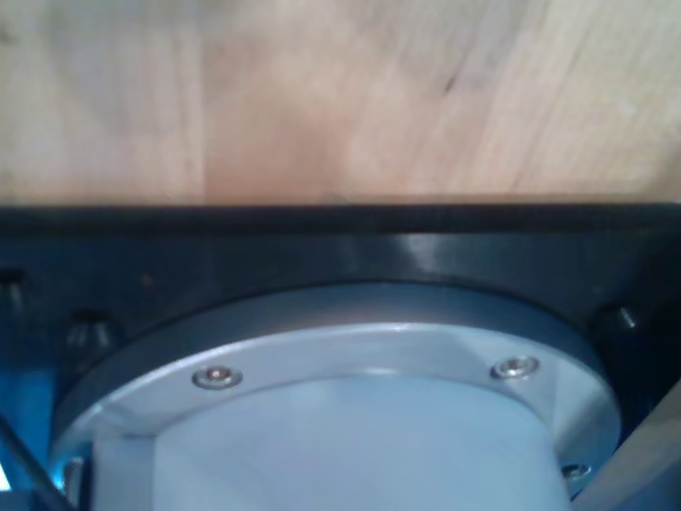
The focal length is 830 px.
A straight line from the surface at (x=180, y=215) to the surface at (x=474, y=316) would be 5 centimeters long.
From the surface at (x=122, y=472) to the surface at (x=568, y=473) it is 10 centimeters.
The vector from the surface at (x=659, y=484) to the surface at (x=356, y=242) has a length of 16 centimeters.
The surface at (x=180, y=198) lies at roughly 13 centimeters from the camera.
